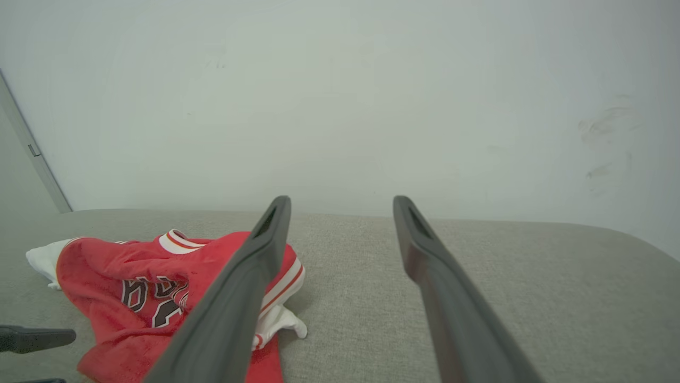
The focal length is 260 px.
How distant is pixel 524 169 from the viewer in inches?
20.07

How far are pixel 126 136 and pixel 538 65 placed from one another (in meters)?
0.909

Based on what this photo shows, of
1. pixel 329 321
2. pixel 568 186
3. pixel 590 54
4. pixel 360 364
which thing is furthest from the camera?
pixel 568 186

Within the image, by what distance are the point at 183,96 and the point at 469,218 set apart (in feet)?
2.260

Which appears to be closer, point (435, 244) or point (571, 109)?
point (435, 244)

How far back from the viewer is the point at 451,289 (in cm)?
6.6

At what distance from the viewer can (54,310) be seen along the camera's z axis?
0.259 metres

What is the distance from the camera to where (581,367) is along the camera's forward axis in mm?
184

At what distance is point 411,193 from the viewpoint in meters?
0.566

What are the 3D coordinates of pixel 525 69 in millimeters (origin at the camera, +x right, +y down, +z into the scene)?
(331, -212, 444)

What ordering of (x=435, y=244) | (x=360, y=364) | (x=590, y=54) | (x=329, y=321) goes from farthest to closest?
(x=590, y=54), (x=329, y=321), (x=360, y=364), (x=435, y=244)

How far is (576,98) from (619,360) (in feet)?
1.469

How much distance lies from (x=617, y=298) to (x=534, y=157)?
32.7 cm

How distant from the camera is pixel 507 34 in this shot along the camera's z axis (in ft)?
1.406

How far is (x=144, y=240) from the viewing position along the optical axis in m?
0.381

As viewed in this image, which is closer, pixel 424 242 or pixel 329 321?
pixel 424 242

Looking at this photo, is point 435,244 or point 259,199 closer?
point 435,244

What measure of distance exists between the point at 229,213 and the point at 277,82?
27.6 centimetres

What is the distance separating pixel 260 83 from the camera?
1.731 feet

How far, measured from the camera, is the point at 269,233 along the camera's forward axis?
86 mm

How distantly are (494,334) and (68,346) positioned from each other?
34.5cm

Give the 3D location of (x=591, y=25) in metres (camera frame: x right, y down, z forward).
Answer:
(0.422, -0.272, 0.402)

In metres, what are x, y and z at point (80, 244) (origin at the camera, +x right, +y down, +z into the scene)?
(-0.269, 0.057, 0.257)
